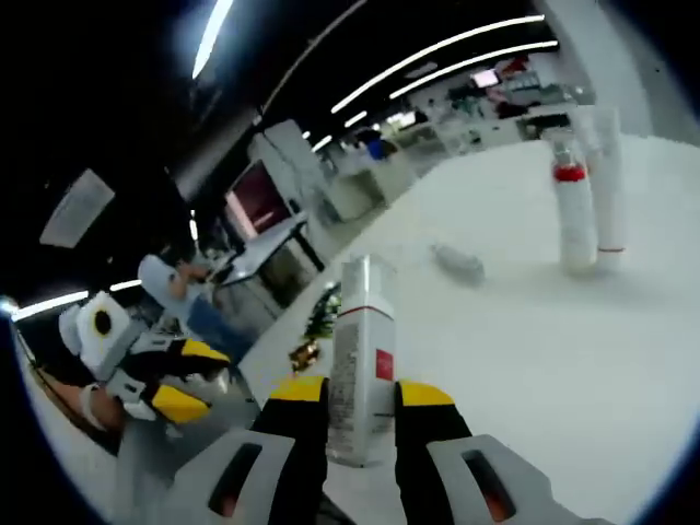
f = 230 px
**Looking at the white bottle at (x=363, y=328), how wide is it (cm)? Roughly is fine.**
Close to 3 cm.

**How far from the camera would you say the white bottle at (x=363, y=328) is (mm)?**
Its depth is about 111 mm.

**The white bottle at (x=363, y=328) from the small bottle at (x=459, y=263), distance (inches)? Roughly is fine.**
I get 9 in.

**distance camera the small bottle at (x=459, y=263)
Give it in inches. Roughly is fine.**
Estimated at 12 in.

